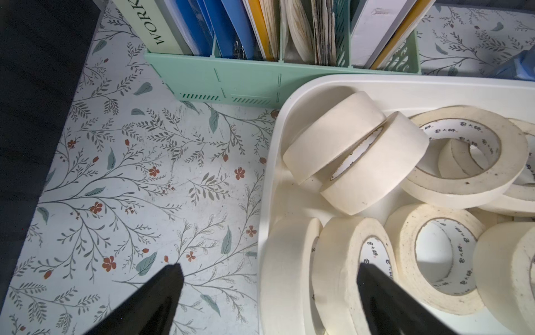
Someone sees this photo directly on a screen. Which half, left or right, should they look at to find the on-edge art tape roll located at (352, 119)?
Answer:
Right.
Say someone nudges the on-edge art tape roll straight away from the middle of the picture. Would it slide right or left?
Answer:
Right.
